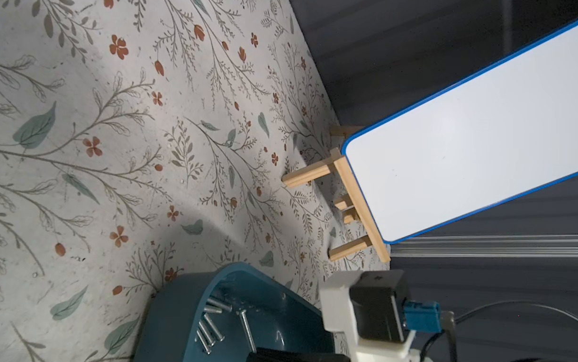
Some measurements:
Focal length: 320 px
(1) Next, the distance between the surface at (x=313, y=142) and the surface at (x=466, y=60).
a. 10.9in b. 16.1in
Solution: a.
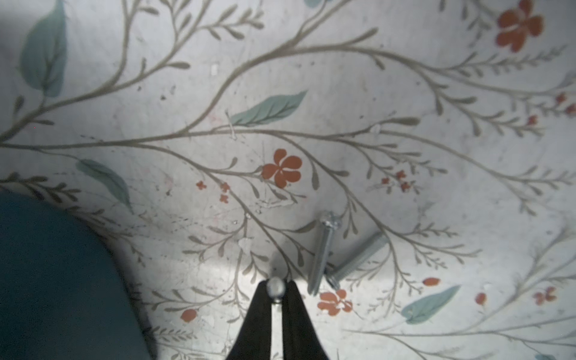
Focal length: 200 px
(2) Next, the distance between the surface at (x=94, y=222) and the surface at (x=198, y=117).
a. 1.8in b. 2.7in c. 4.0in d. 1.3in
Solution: b.
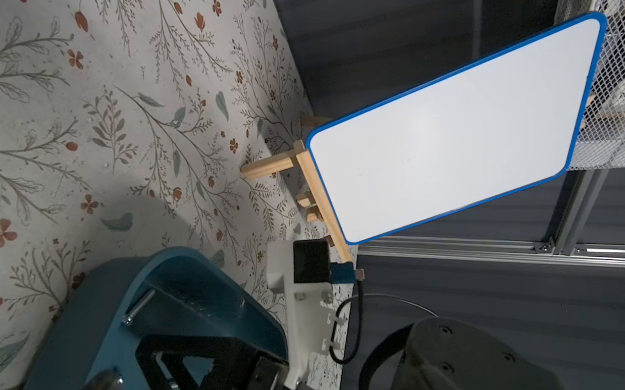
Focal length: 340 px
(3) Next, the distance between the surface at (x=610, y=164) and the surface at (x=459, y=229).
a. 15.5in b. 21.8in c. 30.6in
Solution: a.
